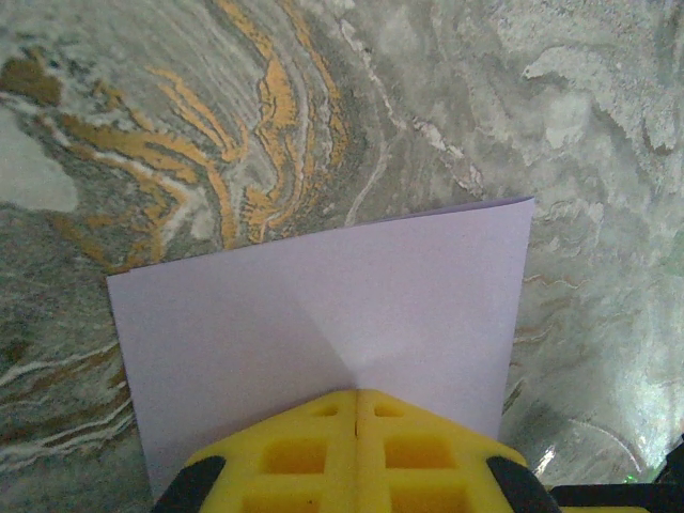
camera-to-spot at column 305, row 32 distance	6.6 cm
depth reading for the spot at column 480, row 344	11.8 cm
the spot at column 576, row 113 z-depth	12.1 cm
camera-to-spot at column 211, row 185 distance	6.3 cm
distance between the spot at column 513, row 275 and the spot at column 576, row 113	5.1 cm
